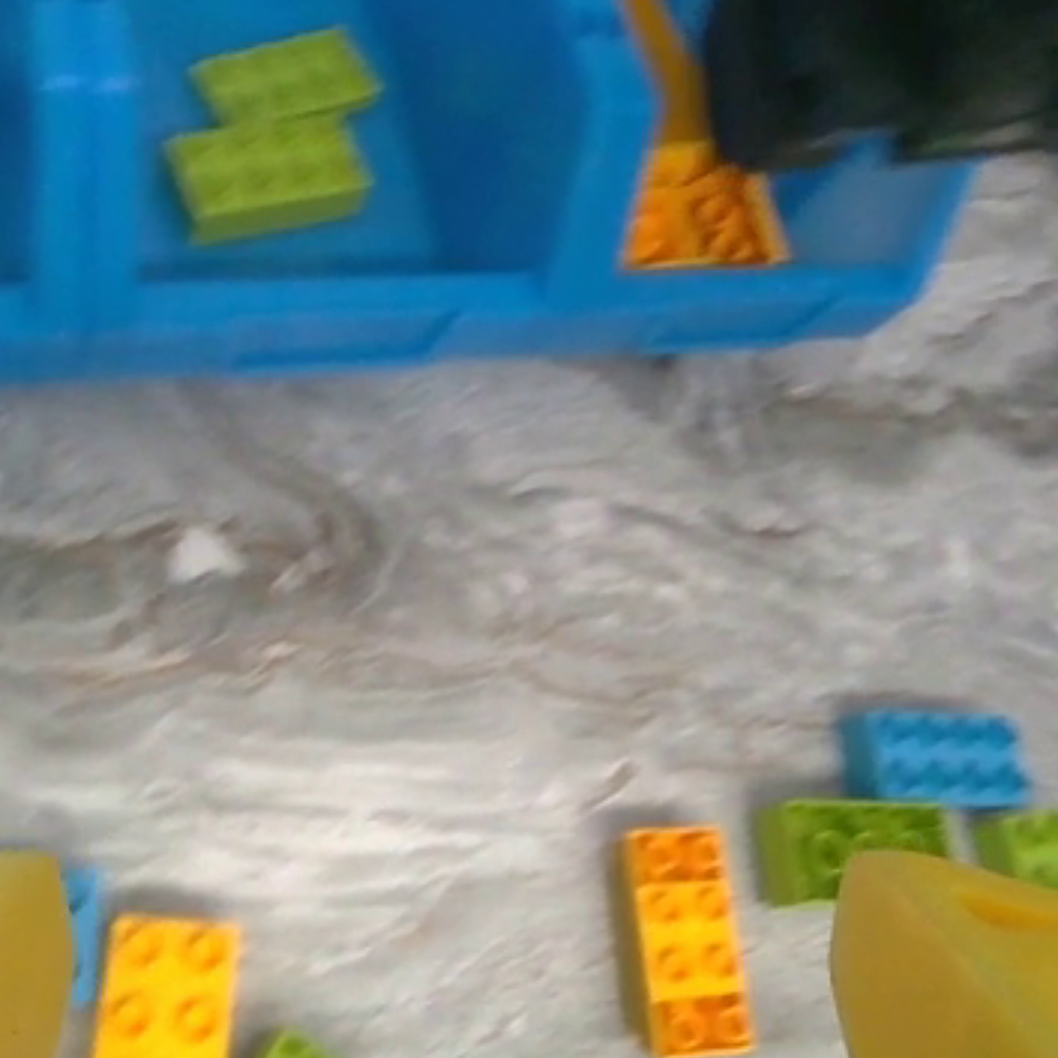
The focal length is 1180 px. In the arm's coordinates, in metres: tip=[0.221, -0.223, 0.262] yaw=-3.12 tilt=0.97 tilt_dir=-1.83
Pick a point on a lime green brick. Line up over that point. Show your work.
Lime green brick: pixel (250, 181)
Where the gripper would land: (99, 1020)
Offset right in the picture ≈ 0.015 m
Offset up in the picture ≈ 0.252 m
Picture right, in the arm's axes = (cos(yaw), sin(yaw)) = (cos(-3.12), sin(-3.12)) = (-1.000, -0.022)
Picture up, in the arm's axes = (-sin(yaw), cos(yaw)) = (0.022, -1.000)
Move = offset right * picture right + offset up * picture up = 0.015 * (-1.000, -0.022) + 0.252 * (0.022, -1.000) = (-0.009, -0.252) m
Goal = tip + move = (0.221, -0.223) + (-0.009, -0.252) = (0.212, -0.475) m
Length of the move = sqrt((-0.009)^2 + (-0.252)^2) = 0.252 m
Lined up already (within 0.02 m)? 0.252 >= 0.02, so no
